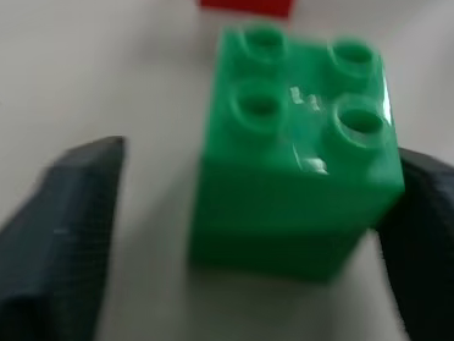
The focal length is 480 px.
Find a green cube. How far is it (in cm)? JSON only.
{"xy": [294, 153], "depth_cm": 7.8}
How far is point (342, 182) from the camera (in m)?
0.08
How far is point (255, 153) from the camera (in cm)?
7.8
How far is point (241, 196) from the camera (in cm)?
8.4
